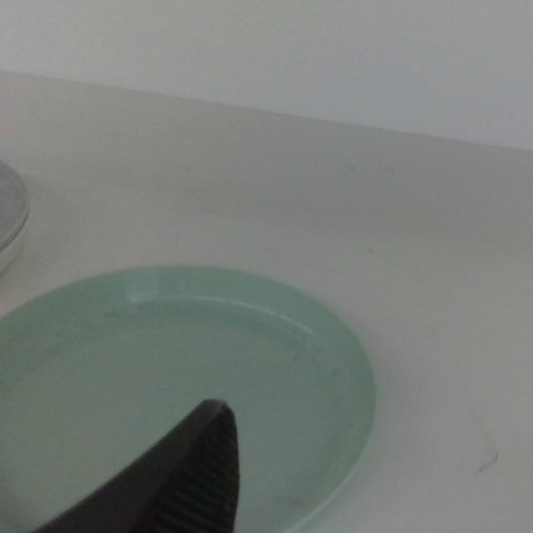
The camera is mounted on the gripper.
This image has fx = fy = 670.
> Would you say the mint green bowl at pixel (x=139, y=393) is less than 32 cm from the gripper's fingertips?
Yes
